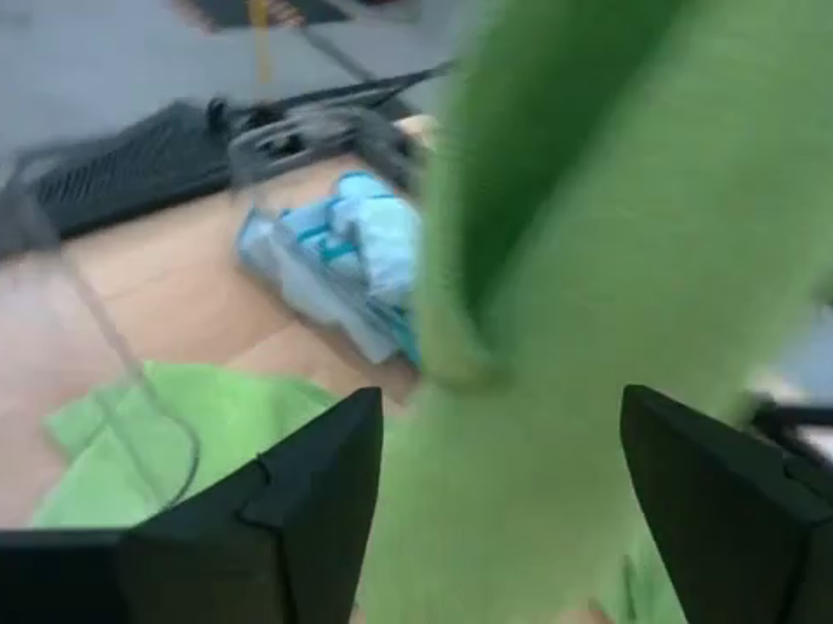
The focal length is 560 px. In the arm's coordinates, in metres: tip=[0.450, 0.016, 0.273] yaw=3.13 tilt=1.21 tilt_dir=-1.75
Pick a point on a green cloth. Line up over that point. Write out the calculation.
Green cloth: at (243, 409)
Spot straight below the gripper: below the picture
Offset right in the picture ≈ -0.052 m
Offset up in the picture ≈ 0.154 m
Picture right, in the arm's axes = (cos(yaw), sin(yaw)) = (cos(3.13), sin(3.13)) = (-1.000, 0.012)
Picture up, in the arm's axes = (-sin(yaw), cos(yaw)) = (-0.012, -1.000)
Move = offset right * picture right + offset up * picture up = -0.052 * (-1.000, 0.012) + 0.154 * (-0.012, -1.000) = (0.050, -0.155) m
Target = tip + move = (0.450, 0.016) + (0.050, -0.155) = (0.500, -0.139) m
Length of the move = sqrt(0.050^2 + (-0.155)^2) = 0.163 m
Lined up before moving (within 0.02 m)? 0.163 >= 0.02, so no
